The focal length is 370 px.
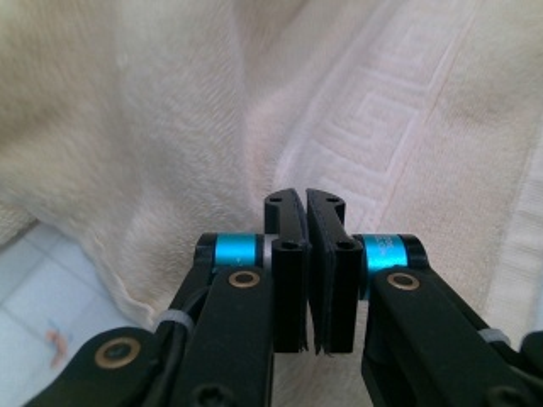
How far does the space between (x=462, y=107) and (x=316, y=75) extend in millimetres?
63

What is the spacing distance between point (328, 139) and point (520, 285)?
0.275 feet

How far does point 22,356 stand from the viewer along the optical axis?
0.353 feet

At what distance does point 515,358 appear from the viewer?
0.059m

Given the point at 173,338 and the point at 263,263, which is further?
the point at 263,263

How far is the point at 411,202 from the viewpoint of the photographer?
0.446ft

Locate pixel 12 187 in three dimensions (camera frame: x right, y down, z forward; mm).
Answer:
(-75, -5, 105)

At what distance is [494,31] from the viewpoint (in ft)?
0.584

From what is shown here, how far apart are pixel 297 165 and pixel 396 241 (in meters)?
0.064

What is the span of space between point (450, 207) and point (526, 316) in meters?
0.042

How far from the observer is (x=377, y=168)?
14.2 cm

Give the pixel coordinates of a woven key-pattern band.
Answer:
(380, 109)

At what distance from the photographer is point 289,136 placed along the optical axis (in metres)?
0.147

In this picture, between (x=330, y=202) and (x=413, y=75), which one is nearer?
(x=330, y=202)

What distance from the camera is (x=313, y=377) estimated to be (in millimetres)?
98

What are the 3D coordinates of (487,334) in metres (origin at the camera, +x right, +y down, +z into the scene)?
(0.036, 0.022, 0.062)

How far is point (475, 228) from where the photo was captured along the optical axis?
0.133 meters
